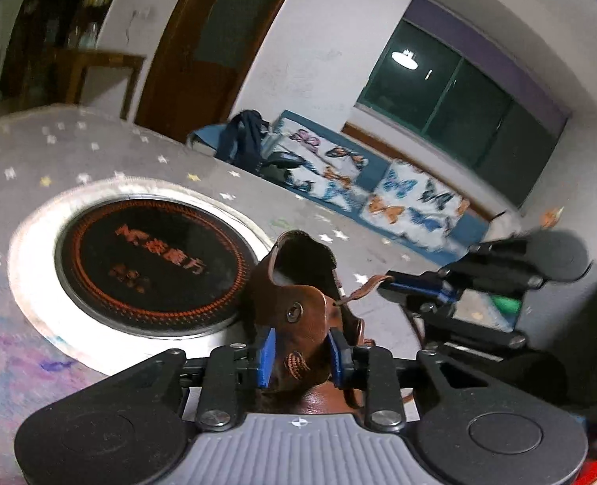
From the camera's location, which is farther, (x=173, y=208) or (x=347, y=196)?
(x=347, y=196)

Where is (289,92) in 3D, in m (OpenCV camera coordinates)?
(-0.065, -1.061, 1.888)

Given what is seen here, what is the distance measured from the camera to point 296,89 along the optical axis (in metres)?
1.872

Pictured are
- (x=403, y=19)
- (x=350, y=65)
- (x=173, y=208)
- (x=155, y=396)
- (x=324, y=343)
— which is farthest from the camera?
(x=403, y=19)

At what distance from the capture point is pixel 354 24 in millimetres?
1602

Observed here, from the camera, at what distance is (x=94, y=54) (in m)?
1.291

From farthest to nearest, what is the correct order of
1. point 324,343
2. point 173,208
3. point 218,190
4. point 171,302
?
point 218,190, point 173,208, point 171,302, point 324,343

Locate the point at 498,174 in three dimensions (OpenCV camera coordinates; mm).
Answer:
(2021, -730, 2415)

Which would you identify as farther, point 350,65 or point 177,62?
point 177,62

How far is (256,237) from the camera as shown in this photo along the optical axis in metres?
0.405

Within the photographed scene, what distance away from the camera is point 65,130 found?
0.430 metres

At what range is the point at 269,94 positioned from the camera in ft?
6.263

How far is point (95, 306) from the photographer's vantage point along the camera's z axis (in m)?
0.199

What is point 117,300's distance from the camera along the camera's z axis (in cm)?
21.7

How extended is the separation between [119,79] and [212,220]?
252.5 cm

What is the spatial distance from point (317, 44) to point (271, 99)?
530 millimetres

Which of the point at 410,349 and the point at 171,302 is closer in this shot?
the point at 171,302

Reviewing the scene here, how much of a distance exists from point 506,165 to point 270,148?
2.502 metres

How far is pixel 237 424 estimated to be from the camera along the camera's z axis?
0.189 ft

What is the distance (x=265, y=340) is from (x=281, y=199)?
0.454m

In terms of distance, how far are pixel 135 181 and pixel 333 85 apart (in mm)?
1822

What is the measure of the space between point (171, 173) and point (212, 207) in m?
0.114

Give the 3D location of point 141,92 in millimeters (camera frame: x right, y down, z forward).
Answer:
(-1301, -1281, 1967)
